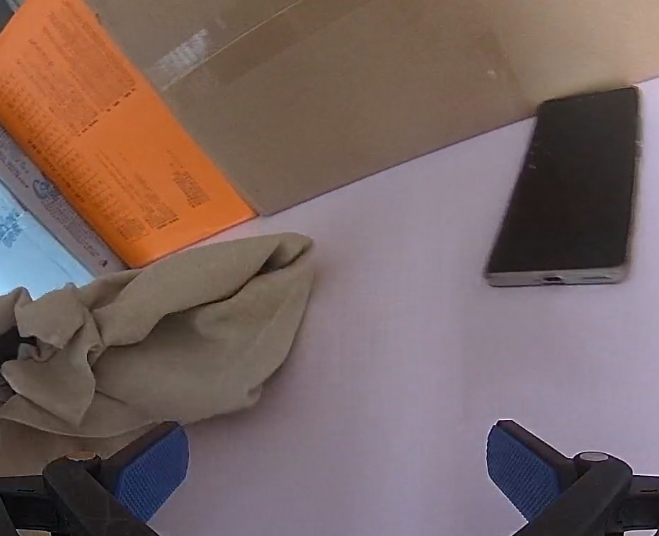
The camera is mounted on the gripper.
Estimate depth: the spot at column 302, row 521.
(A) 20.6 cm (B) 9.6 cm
A
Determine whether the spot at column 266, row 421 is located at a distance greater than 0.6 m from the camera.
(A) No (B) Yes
A
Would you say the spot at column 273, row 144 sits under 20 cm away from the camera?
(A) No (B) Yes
A
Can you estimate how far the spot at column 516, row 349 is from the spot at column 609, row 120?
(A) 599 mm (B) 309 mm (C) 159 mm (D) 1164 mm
C
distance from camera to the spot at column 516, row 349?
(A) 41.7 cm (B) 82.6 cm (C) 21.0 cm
C
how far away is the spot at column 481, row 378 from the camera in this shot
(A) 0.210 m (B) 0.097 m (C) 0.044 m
A
